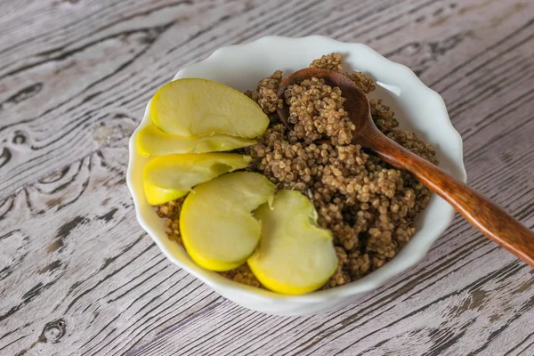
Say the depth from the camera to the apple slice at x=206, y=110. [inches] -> 16.3
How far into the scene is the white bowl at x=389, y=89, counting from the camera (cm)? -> 45.3
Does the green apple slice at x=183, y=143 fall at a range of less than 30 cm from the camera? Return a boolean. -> False
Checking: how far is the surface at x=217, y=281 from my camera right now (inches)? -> 15.1
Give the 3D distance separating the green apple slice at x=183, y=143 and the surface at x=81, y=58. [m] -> 0.176
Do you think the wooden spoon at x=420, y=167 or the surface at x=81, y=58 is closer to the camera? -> wooden spoon at x=420, y=167
